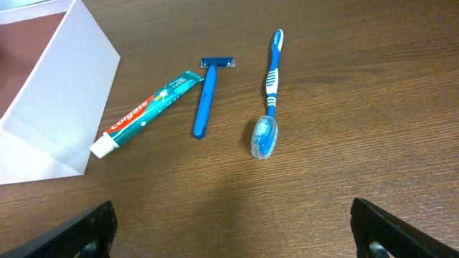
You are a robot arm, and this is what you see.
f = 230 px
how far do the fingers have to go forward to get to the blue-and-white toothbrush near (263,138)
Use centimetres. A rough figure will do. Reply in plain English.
For the fingertips to be even with the blue-and-white toothbrush near (263,138), the arm must advance 11 centimetres.
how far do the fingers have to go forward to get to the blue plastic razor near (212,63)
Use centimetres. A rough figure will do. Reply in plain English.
For the fingertips to be even with the blue plastic razor near (212,63), the arm must advance 23 centimetres.
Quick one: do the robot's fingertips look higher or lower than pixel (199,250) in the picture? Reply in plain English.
The robot's fingertips are higher in the picture.
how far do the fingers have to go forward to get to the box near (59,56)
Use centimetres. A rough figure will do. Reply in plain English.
For the fingertips to be even with the box near (59,56), the arm must advance 17 centimetres.
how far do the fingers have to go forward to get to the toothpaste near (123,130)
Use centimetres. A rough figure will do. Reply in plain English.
For the fingertips to be even with the toothpaste near (123,130), the arm must advance 15 centimetres.
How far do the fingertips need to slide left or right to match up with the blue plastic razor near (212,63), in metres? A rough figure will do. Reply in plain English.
The lateral shift required before the jaws line up with the blue plastic razor near (212,63) is 0.02 metres left.
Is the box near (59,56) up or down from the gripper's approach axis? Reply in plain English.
In the gripper's own frame, pointing straight at the box near (59,56) requires the gripper to move up.
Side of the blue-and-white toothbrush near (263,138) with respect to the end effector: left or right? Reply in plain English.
To line up with the blue-and-white toothbrush near (263,138), the gripper must shift right.
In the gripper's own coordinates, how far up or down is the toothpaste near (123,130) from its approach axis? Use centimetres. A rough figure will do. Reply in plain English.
The TCP, moving up or down in the tool frame to center on the toothpaste near (123,130), needs to go 3 centimetres down.
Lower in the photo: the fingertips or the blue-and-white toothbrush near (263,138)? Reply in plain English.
In the photo, the fingertips appear lower than the blue-and-white toothbrush near (263,138).
